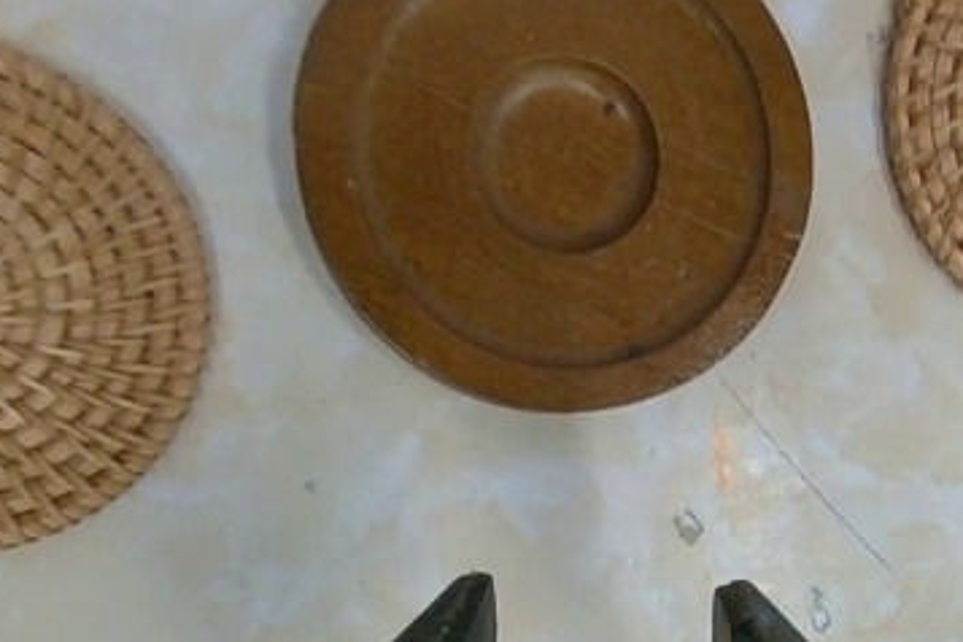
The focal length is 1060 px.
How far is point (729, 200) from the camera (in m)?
0.228
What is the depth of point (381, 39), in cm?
20.8
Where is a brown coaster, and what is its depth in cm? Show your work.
Pixel: (551, 114)
Opposite edges: (298, 145), (807, 145)
Apparent span = 807 − 298 = 509 px
True span ≈ 10.7 cm
Distance = focal length × true span / apparent span = 1060 × 10.7 / 509 = 22.3 cm
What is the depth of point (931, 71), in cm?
24.2
